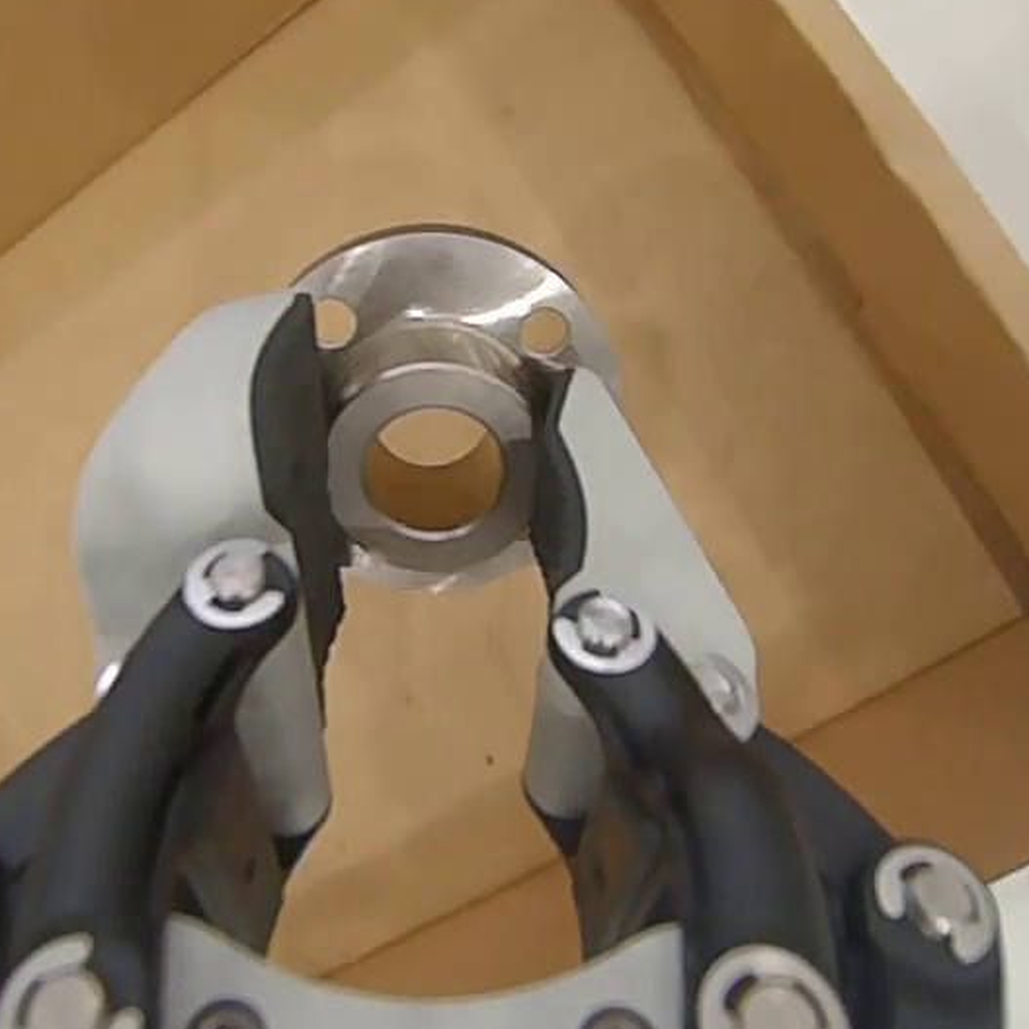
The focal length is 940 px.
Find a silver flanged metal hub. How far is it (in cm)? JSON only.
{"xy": [448, 338], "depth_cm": 12.7}
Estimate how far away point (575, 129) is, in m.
0.21
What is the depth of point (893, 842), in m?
0.08
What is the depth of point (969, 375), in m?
0.16
